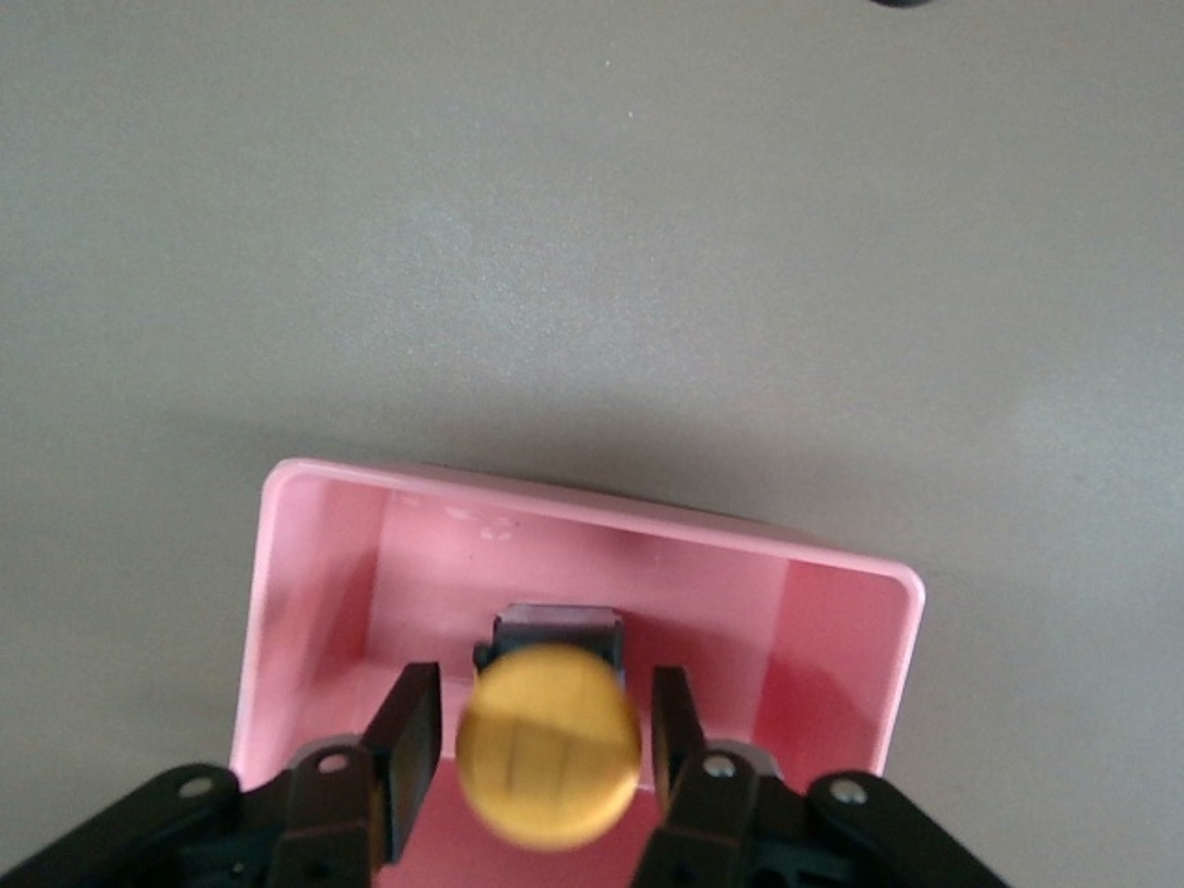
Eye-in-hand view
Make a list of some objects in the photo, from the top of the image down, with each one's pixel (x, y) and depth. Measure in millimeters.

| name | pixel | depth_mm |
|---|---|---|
| black plastic object | [594, 629] | 204 |
| pink plastic bin | [798, 650] | 212 |

